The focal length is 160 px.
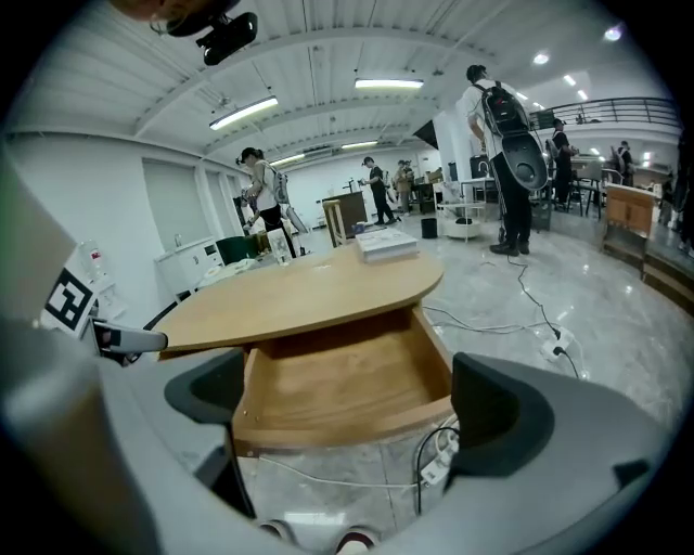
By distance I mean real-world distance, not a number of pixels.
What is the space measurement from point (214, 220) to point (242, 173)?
2.502 meters

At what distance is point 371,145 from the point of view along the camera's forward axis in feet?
15.150

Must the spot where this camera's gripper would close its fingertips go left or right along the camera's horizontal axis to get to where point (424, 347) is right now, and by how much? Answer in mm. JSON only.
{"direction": "right", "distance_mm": 150}

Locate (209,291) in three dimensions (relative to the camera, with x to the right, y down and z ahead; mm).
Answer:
(-586, 76, 588)

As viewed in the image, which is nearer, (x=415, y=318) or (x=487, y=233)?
(x=415, y=318)

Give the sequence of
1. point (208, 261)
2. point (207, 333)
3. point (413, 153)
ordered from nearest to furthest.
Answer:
1. point (207, 333)
2. point (208, 261)
3. point (413, 153)

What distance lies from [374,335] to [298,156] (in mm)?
5819

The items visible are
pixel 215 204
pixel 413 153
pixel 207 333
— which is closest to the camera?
pixel 207 333

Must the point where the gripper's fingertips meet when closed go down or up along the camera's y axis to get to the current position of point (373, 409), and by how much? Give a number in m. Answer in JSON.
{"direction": "down", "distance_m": 0.164}

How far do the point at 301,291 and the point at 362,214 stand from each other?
1.635 m

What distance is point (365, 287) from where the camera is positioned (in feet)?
1.138

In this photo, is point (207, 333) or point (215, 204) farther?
point (215, 204)

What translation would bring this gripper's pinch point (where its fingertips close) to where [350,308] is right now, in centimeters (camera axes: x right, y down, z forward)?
(1.6, 1.0, 18.4)

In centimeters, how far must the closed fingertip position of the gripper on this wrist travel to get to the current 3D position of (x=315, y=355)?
26.5

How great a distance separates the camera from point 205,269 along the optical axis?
7.034 feet

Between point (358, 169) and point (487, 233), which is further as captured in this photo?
point (358, 169)

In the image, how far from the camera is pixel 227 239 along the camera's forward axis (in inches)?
108.45

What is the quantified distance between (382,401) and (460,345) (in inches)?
23.51

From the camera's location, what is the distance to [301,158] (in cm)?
458.4

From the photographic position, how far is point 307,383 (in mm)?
276

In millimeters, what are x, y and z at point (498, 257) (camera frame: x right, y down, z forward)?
(1421, -150, 1197)

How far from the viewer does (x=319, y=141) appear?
4.057 meters

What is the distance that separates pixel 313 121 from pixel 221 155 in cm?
250.5

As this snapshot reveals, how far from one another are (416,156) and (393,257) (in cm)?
647.7

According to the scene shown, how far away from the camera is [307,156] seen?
4572 mm

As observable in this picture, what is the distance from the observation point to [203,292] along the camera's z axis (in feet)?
1.987

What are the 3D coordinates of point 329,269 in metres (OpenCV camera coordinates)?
(-0.050, -0.013, 0.496)
